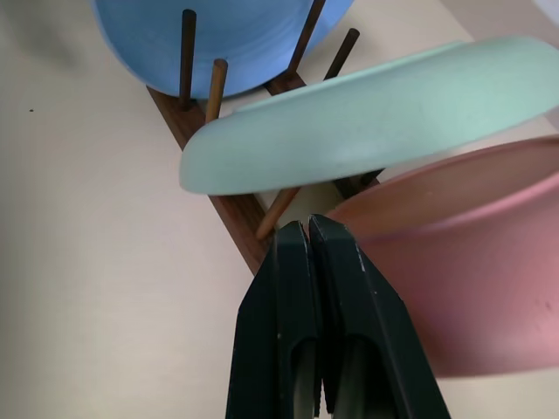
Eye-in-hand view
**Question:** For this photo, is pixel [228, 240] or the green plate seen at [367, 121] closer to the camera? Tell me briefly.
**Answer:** Going with the green plate seen at [367, 121].

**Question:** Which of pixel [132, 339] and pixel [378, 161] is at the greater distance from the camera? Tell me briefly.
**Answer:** Pixel [132, 339], I'd say.

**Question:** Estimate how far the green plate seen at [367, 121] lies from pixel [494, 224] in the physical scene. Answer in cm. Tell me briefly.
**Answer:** Somewhere around 4.6 cm.

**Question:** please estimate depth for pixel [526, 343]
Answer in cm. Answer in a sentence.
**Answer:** The camera is 8.6 cm from pixel [526, 343].

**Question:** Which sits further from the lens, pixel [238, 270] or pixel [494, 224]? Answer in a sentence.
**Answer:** That would be pixel [238, 270].

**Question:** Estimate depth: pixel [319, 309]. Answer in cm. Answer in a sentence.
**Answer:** I'd say 6.8 cm.

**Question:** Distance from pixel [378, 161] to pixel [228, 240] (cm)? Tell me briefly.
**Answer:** roughly 16.9 cm

